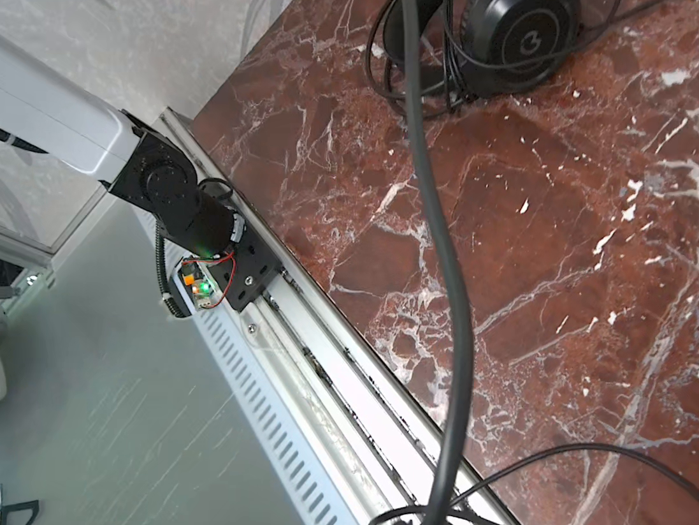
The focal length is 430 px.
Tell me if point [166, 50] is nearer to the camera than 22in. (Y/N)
N
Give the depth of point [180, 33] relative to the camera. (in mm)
728mm
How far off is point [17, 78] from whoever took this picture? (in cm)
35.3cm
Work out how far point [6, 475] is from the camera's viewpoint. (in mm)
608mm
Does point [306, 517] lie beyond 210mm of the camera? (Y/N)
Y
